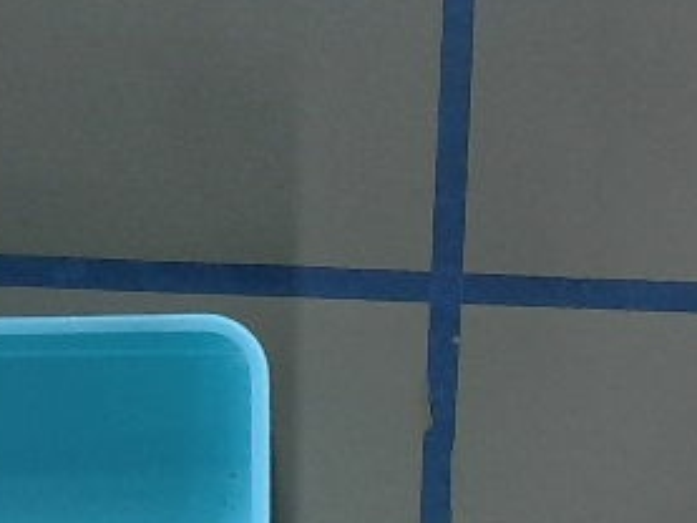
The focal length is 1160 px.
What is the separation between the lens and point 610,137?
0.385m

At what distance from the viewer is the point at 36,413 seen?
1.247 feet

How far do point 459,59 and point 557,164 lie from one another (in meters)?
0.048

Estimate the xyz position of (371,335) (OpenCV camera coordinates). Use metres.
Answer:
(0.007, 0.024, 0.382)

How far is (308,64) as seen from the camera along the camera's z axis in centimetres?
38.7

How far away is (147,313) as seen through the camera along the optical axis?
38.4cm

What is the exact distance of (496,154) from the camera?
38.5 cm

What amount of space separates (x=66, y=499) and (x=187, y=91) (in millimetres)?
138

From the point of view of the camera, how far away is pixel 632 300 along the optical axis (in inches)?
15.03

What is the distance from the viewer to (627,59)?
15.20 inches

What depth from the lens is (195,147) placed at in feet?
1.268

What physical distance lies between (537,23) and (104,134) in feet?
0.483

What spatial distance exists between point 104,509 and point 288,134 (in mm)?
136

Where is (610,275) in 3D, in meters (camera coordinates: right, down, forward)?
(0.087, 0.005, 0.382)

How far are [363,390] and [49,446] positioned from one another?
103 mm

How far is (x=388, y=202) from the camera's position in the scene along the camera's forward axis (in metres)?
0.384

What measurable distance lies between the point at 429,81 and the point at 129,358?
13.3 centimetres

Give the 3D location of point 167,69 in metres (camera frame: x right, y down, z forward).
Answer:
(-0.059, -0.063, 0.388)
